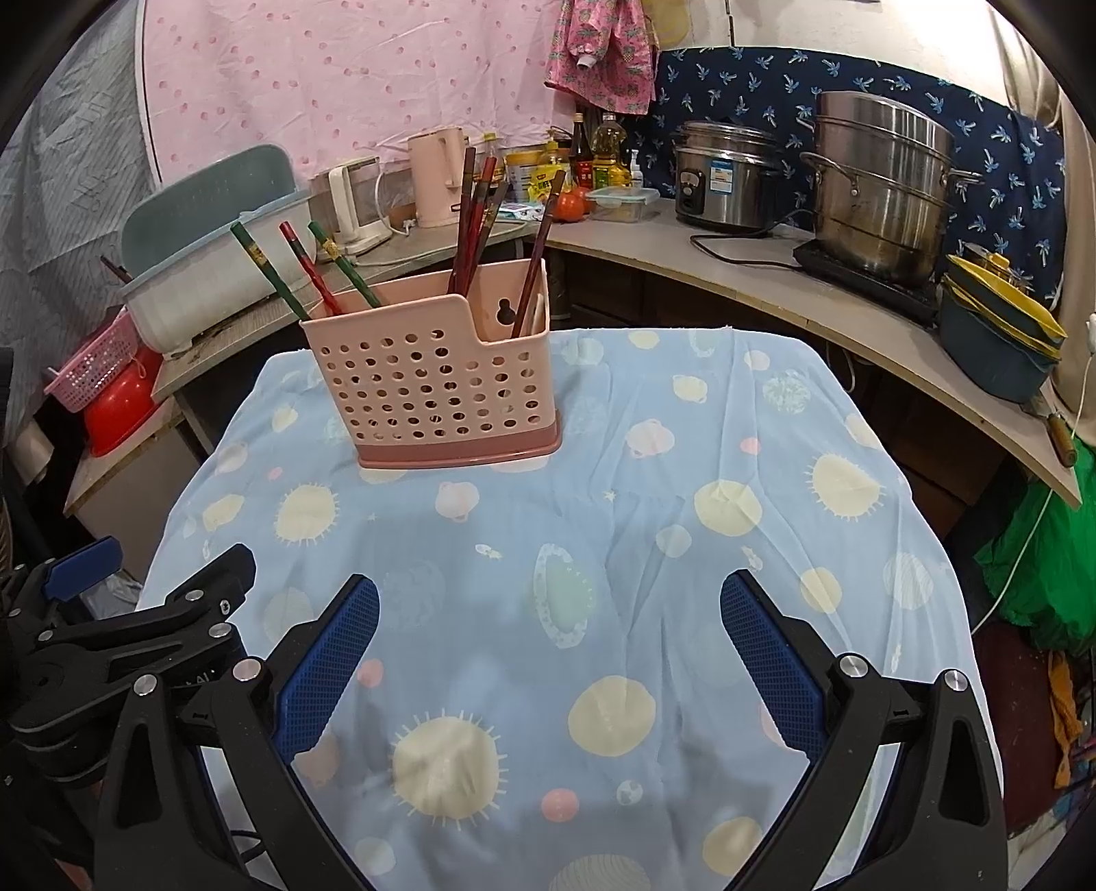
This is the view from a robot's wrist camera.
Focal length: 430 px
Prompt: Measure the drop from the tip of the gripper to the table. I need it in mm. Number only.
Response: 121

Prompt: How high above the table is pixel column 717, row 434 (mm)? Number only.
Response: 0

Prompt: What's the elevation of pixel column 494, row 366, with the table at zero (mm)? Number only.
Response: 81

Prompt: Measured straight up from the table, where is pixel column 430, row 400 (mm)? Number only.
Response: 61

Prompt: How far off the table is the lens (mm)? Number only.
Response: 238

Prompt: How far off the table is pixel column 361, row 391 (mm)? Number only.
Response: 73

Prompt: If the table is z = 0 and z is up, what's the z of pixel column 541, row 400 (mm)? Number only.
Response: 44

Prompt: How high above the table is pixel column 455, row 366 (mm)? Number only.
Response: 87

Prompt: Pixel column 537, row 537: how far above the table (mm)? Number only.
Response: 0

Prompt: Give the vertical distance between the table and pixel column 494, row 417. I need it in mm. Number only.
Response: 37

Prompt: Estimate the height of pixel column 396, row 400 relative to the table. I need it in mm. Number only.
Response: 64

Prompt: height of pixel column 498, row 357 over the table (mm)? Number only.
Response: 86

